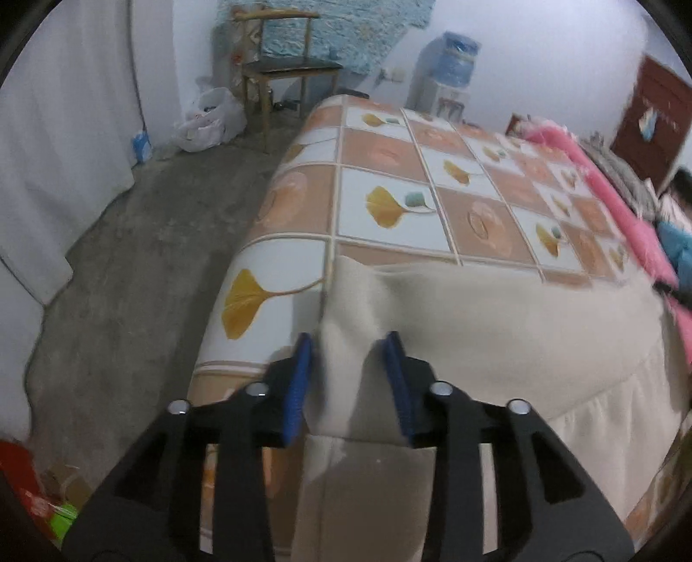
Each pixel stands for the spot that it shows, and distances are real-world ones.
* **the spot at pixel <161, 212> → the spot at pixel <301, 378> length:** 1070 mm
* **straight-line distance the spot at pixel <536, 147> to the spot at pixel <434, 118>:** 247 mm
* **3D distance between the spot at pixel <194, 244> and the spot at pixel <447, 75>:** 1716 mm
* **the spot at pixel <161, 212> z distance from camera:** 837 mm
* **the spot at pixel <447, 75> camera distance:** 1257 mm
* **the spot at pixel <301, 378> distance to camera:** 91 mm
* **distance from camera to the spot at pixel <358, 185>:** 231 mm
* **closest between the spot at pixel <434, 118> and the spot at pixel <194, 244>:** The spot at pixel <434, 118>
